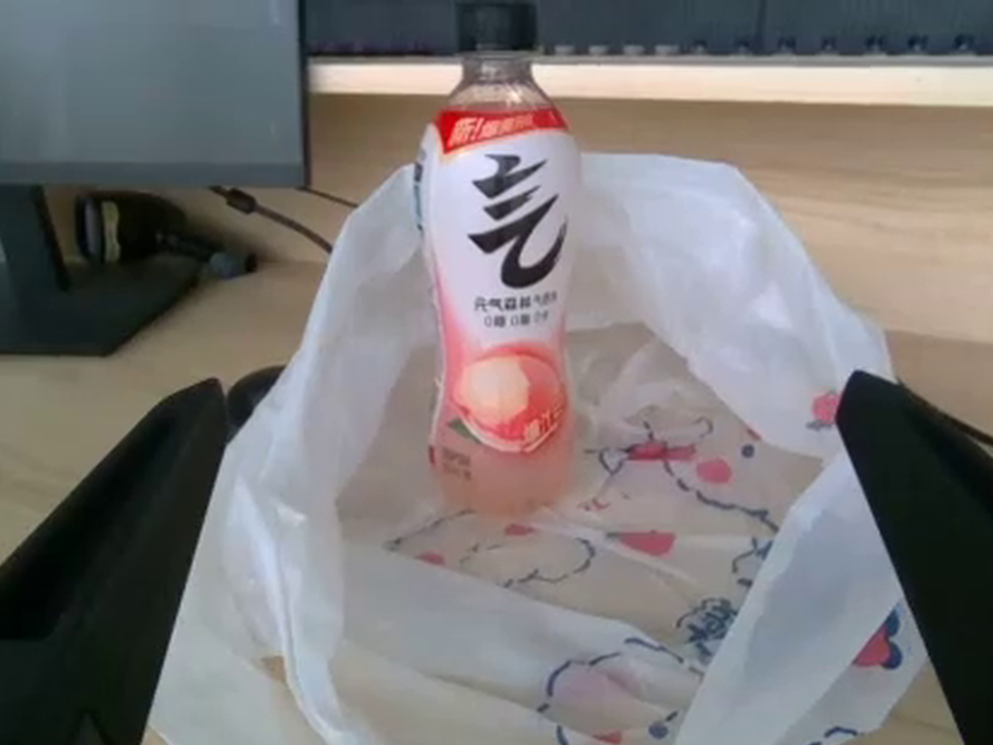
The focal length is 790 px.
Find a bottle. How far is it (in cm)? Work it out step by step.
Position in the image: (497, 167)
Edge pixels: (427, 260), (570, 260)
Apparent size = 570 - 427 = 143 px
Physical size ≈ 5.5 cm
Distance from the camera = focal length * physical size / apparent size = 790 * 5.5 / 143 = 30.4 cm
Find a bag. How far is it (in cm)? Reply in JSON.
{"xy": [572, 666], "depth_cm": 27.2}
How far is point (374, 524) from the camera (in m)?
0.346
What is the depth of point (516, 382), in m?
0.325
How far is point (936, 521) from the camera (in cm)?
9.4
